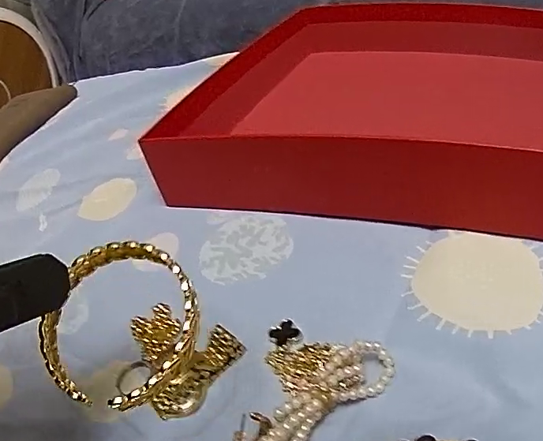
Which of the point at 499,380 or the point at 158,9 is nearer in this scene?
the point at 499,380

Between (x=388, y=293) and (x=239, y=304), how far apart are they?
6.9cm

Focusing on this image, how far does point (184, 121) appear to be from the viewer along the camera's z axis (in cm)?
31.1

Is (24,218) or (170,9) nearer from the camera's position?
(24,218)

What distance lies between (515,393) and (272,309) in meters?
0.11

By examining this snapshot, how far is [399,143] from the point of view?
204mm

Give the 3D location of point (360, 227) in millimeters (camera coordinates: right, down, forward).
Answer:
(45, 3, 242)

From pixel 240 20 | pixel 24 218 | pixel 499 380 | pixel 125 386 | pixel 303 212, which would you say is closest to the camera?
pixel 499 380

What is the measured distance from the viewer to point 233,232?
264 mm

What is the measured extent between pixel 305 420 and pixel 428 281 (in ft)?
0.28

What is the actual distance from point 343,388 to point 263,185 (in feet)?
0.40

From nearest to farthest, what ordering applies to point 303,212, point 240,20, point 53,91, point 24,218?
point 303,212 < point 24,218 < point 53,91 < point 240,20

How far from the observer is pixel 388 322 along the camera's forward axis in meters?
0.19

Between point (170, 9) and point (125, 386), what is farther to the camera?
point (170, 9)

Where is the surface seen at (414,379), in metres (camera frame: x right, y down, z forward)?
(0.053, 0.060, 0.169)

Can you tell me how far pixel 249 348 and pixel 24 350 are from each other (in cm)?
14.0

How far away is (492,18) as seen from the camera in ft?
1.16

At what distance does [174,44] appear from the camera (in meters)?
1.02

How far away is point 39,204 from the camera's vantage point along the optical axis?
1.202 ft

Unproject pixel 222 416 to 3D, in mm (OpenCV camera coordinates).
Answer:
(-22, 75, 179)

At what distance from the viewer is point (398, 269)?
21.4cm

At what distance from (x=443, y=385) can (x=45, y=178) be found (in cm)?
37.1

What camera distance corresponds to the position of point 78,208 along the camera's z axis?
33.7 cm
